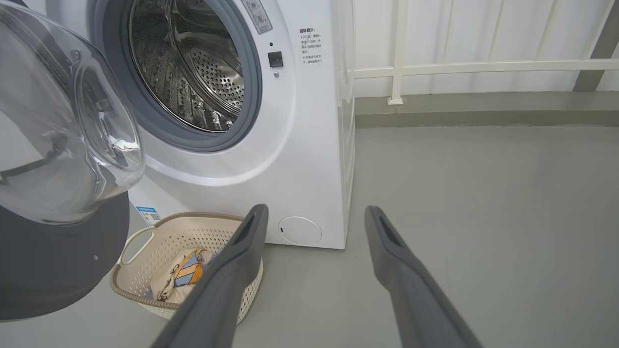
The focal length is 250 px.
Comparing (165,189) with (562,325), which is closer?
(562,325)

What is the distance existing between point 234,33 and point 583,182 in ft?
3.264

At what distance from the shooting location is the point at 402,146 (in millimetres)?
997

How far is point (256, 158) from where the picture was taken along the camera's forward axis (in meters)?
0.494

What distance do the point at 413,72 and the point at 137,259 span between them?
1.168 meters

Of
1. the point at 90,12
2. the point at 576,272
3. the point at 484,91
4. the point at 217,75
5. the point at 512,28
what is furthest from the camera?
the point at 484,91

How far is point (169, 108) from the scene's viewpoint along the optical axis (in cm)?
54.8

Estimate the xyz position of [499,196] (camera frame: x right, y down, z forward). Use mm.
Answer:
(537, 63, 695)

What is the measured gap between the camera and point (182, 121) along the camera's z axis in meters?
0.549

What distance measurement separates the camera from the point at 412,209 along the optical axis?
703 mm

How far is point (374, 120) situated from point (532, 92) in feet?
2.378

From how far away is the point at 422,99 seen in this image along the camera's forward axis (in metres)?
1.181

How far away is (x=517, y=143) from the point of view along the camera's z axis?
912 millimetres

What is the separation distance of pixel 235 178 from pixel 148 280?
300mm

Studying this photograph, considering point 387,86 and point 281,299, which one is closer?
point 281,299

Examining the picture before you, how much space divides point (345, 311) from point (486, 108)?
3.342 ft

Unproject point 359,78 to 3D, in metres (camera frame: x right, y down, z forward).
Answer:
(0.224, -0.433, 1.116)

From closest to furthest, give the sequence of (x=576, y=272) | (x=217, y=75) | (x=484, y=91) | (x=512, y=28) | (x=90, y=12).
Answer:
(x=90, y=12)
(x=576, y=272)
(x=217, y=75)
(x=512, y=28)
(x=484, y=91)

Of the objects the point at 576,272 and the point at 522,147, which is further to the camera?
the point at 522,147

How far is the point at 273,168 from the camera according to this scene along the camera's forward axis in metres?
0.480

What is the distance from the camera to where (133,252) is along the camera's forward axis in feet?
1.718

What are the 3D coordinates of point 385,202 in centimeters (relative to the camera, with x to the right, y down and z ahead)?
(22.4, 8.3, 73.6)

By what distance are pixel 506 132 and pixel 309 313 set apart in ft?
3.395
